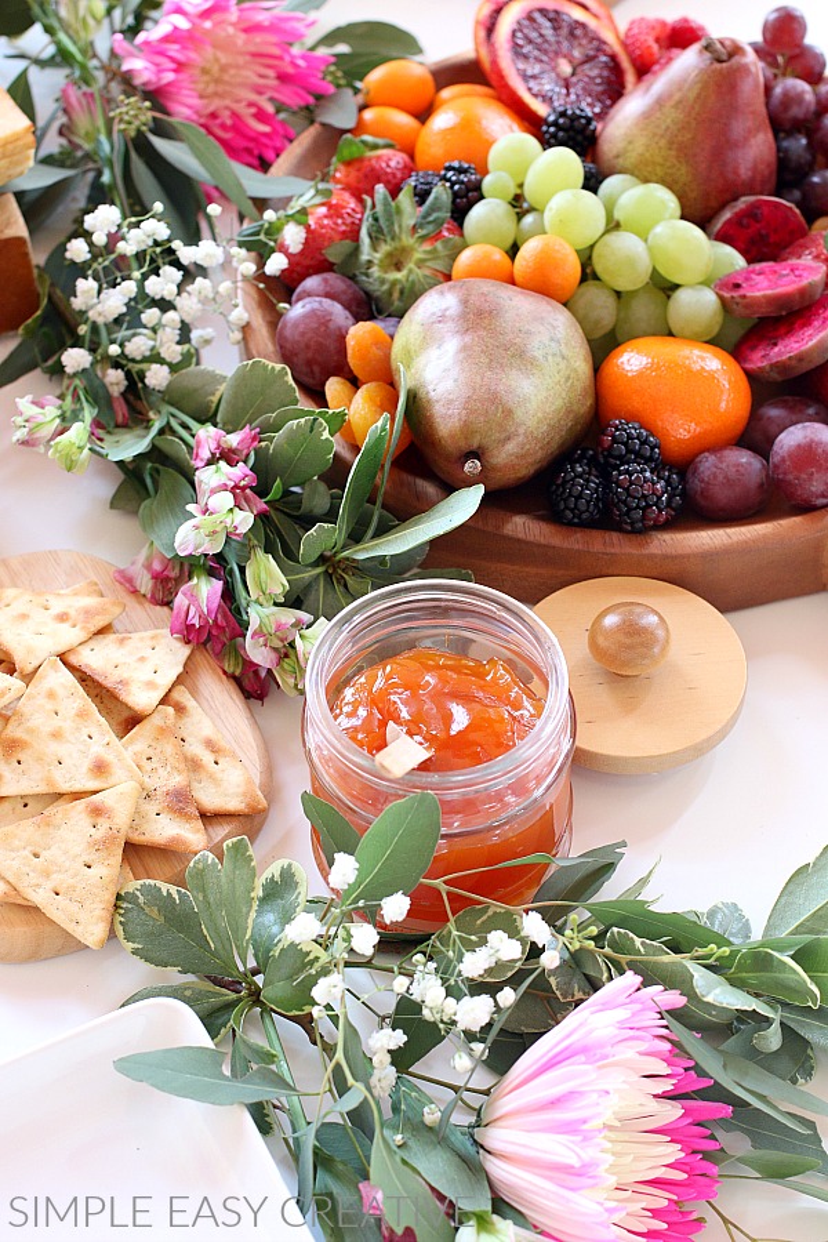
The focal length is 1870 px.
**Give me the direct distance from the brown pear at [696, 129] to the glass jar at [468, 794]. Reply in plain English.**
Measured point to point, the brown pear at [696, 129] and the glass jar at [468, 794] are 0.333 meters apart.

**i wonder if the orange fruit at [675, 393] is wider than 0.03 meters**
Yes

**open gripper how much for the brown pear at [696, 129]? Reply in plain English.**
Measured across, the brown pear at [696, 129] comes to 0.074 meters.

